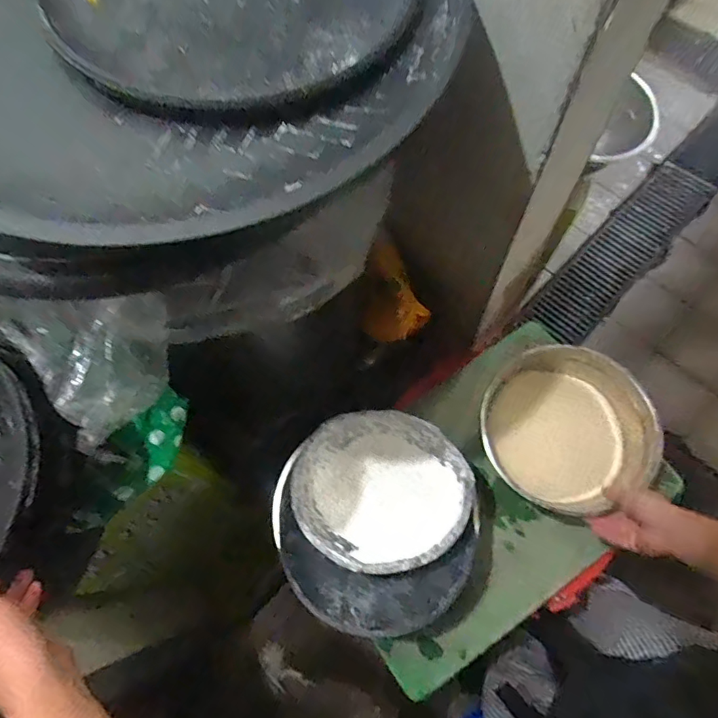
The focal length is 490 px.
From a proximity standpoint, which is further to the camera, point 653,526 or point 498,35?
point 653,526

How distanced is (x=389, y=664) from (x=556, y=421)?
499 millimetres

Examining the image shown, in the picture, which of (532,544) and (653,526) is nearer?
(653,526)

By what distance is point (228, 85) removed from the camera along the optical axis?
351 millimetres

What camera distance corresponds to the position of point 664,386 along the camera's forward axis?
1683 mm

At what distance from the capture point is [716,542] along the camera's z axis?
54.1 centimetres

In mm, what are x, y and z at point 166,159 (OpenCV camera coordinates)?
(-130, -135, 329)

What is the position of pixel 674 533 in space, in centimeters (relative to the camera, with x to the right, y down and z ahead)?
(38.4, 21.2, 59.3)

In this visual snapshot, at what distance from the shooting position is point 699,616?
983 millimetres

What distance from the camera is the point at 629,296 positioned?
5.583 feet

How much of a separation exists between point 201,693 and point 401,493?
3.020 ft

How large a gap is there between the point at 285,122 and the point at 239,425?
71.6 cm

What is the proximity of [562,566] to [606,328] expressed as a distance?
1.08 m

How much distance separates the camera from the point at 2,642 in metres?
0.36

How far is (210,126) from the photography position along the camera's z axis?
0.34 m

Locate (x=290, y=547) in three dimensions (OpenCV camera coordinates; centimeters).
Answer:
(-10.5, 28.8, 74.4)

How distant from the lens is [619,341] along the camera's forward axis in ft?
5.56

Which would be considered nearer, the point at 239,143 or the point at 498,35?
the point at 239,143

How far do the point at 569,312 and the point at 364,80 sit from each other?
1.54 m

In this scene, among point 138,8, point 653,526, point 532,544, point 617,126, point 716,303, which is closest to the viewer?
point 138,8

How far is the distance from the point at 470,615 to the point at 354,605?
0.24m

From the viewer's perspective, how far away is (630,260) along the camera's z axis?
5.810 ft

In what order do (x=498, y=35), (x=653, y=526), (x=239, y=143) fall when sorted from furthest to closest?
1. (x=653, y=526)
2. (x=498, y=35)
3. (x=239, y=143)
